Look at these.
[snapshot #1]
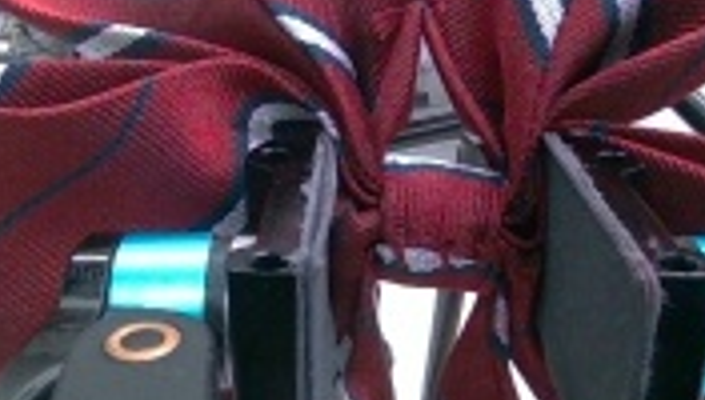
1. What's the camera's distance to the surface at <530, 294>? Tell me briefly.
I'd say 0.098 metres.
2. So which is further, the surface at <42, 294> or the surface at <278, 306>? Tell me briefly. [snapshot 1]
The surface at <42, 294> is the more distant one.
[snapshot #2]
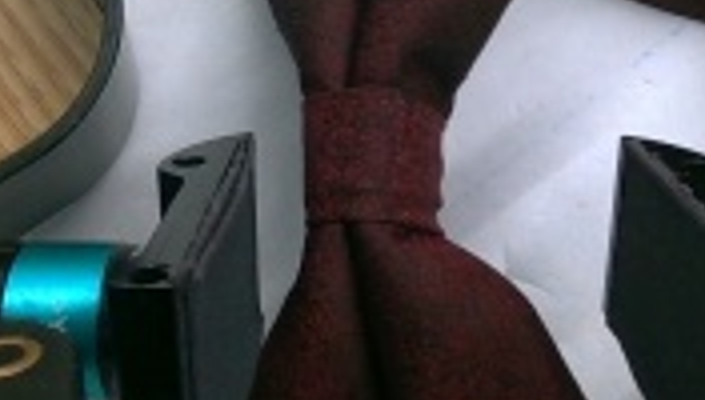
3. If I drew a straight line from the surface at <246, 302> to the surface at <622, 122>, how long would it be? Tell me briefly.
I'd say 0.073 metres.
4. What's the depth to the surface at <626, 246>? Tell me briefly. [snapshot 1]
I'd estimate 0.073 metres.
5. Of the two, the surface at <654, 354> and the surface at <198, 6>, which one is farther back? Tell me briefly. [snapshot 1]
The surface at <198, 6> is the farther one.
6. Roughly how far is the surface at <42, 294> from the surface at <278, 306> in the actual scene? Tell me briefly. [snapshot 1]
0.034 metres or so.
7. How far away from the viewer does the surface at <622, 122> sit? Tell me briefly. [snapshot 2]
It's 0.132 metres away.
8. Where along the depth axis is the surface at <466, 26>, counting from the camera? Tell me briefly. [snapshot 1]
Roughly 0.095 metres from the viewpoint.
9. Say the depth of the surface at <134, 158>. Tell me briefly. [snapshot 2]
Approximately 0.122 metres.
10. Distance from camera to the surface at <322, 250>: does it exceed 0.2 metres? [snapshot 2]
No.
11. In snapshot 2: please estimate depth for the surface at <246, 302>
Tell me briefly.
That's 0.087 metres.
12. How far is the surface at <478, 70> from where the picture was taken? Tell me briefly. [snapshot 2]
I'd estimate 0.131 metres.
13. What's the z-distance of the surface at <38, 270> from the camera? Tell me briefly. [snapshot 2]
It's about 0.075 metres away.
